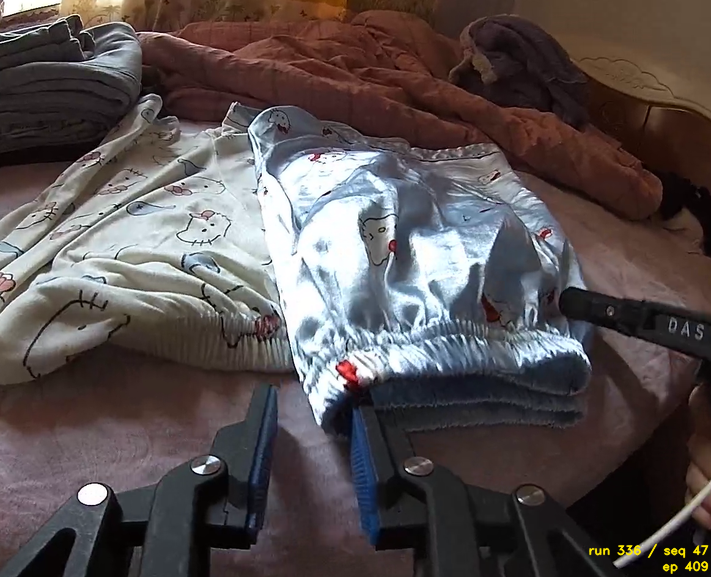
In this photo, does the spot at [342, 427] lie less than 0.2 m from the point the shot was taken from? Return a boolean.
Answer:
True
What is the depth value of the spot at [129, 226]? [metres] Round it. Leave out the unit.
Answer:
0.19
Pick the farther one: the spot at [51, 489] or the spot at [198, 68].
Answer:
spot at [198, 68]
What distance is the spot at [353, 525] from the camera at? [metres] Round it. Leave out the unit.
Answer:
0.10
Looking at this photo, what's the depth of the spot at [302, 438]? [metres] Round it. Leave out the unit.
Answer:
0.12
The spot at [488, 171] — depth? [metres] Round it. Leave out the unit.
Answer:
0.42
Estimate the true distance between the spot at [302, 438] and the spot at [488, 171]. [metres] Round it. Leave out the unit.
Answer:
0.39
